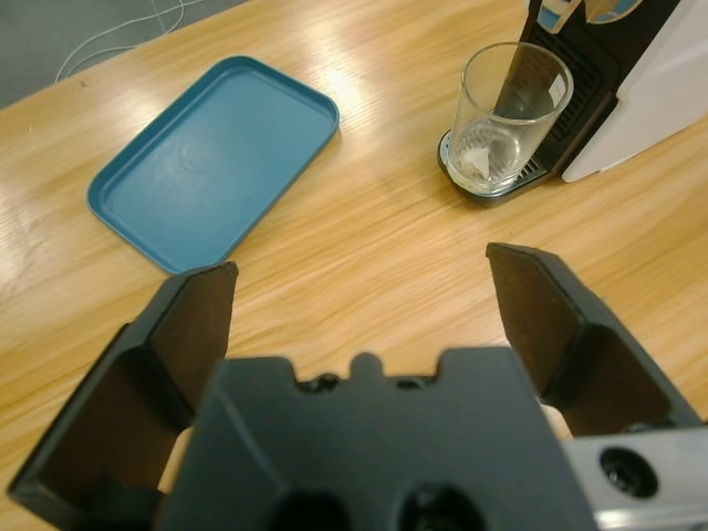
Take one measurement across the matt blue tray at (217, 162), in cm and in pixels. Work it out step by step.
True span ~ 24.0 cm
Edge pixels: (134, 247), (287, 75)
Span in the image = sqrt((287 - 134)**2 + (247 - 75)**2) = 230 px
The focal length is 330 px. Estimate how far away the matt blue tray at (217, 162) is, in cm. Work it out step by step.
Depth = focal length * true span / span in the image = 330 * 24.0 / 230 = 34.4 cm
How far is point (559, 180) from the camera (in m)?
0.315
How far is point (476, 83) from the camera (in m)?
0.246
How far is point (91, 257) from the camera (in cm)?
31.3
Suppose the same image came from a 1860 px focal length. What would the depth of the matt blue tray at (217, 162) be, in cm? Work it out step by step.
Depth = focal length * true span / span in the image = 1860 * 24.0 / 230 = 194.1 cm
